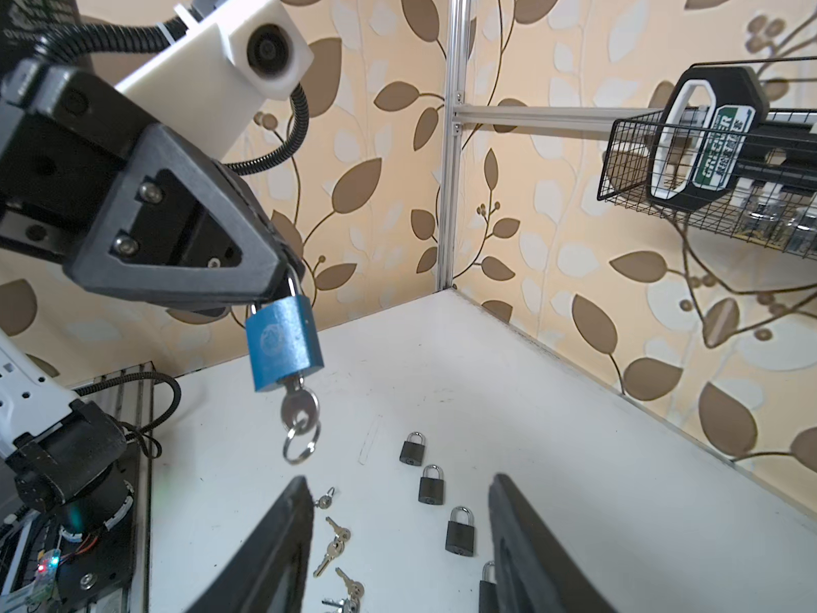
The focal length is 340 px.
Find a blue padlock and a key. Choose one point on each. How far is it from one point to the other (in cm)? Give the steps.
Blue padlock: pixel (285, 343), depth ~ 11.3 cm
Key: pixel (301, 407), depth ~ 11.0 cm
Difference across the image ~ 2.0 cm
Depth difference = 11.3 - 11.0 = 0.3 cm
Straight-line distance = sqrt(difference across the image**2 + depth difference**2) = sqrt(2.0**2 + 0.3**2) = 2.0 cm
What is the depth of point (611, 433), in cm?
54.2
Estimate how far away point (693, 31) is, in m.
0.448
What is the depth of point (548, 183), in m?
0.674
